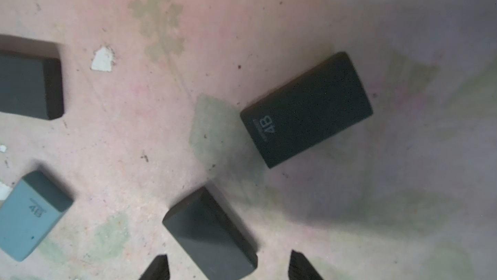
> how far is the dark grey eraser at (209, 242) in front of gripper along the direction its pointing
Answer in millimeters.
13 millimetres.
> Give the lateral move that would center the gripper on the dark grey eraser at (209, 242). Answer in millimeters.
Left: 7 millimetres.
